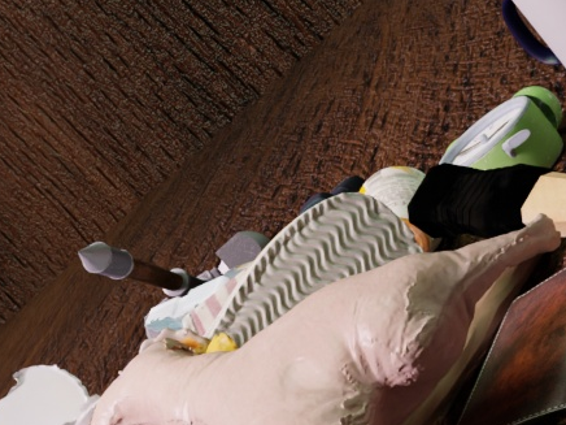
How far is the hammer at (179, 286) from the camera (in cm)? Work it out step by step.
Edges: (78, 255), (268, 241)
Actual span parallel to the image plane ≈ 16.4 cm
Span in pixels = √((268 - 78)² + (255 - 241)²) = 191 px
Focal length ≈ 1190 px
Depth = focal length · actual span / span in pixels = 1190 · 16.4 / 191 = 102.2 cm
